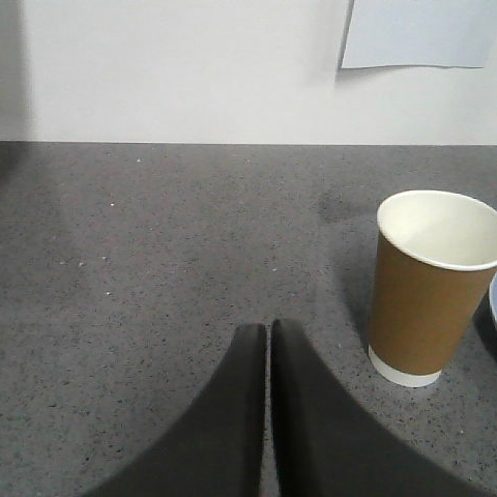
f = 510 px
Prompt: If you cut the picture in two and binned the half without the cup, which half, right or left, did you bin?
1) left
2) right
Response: 1) left

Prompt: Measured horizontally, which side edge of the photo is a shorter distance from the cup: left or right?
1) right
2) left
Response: 1) right

